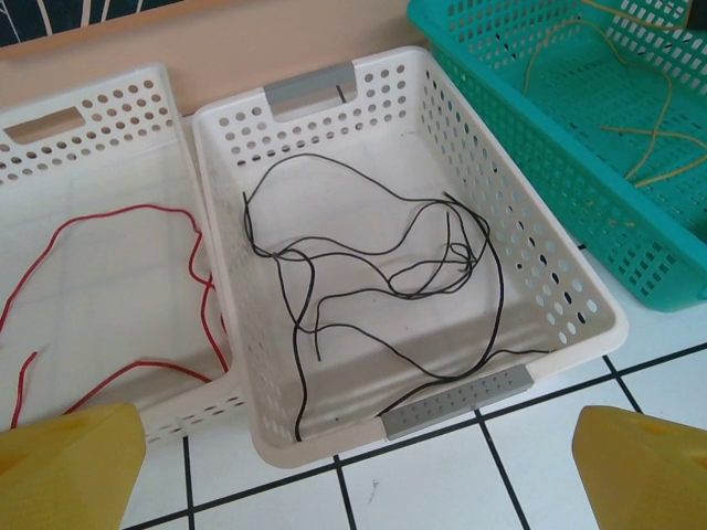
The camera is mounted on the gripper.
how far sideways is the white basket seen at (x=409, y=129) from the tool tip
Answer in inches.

Right 2.1 inches.

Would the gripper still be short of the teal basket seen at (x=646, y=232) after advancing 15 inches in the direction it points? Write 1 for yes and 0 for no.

0

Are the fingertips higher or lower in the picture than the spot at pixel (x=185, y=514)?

Higher.

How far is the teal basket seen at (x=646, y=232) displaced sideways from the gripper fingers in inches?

Right 6.8 inches.

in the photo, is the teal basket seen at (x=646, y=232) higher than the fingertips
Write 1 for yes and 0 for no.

1.

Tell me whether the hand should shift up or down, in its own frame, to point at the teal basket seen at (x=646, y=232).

Down.

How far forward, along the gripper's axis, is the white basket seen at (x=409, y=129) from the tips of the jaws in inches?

Approximately 14.9 inches.

